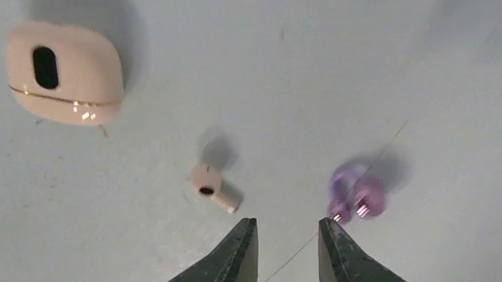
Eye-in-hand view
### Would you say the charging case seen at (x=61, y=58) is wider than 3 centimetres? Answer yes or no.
yes

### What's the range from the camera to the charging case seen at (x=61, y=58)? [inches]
7.4 inches

